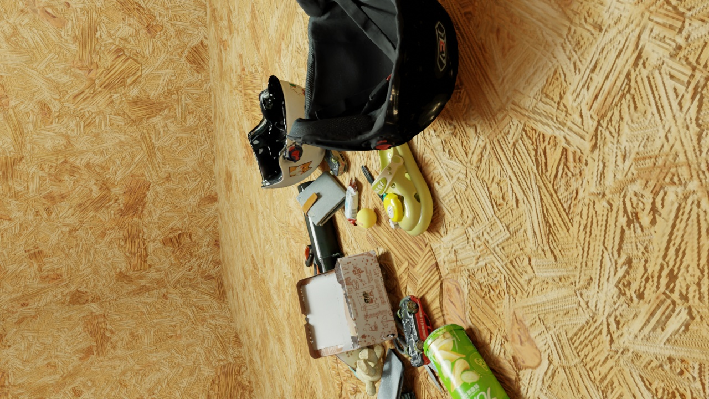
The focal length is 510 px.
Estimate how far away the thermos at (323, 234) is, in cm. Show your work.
Edge pixels: (313, 181), (323, 272)
Real size across the view ≈ 22.5 cm
Apparent size = √((323 - 313)² + (272 - 181)²) = 92 px
Depth = focal length · real size / apparent size = 510 · 22.5 / 92 = 124.7 cm
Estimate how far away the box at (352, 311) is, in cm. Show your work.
Edge pixels: (338, 258), (361, 348)
Real size across the view ≈ 19.2 cm
Apparent size = √((361 - 338)² + (348 - 258)²) = 93 px
Depth = focal length · real size / apparent size = 510 · 19.2 / 93 = 105.3 cm
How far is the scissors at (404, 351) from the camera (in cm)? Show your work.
Edge pixels: (410, 314), (442, 392)
Real size across the view ≈ 15.5 cm
Apparent size = √((442 - 410)² + (392 - 314)²) = 84 px
Depth = focal length · real size / apparent size = 510 · 15.5 / 84 = 94.1 cm
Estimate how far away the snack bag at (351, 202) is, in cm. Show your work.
Edge pixels: (354, 179), (350, 222)
Real size across the view ≈ 9.4 cm
Apparent size = √((354 - 350)² + (222 - 179)²) = 43 px
Depth = focal length · real size / apparent size = 510 · 9.4 / 43 = 111.5 cm
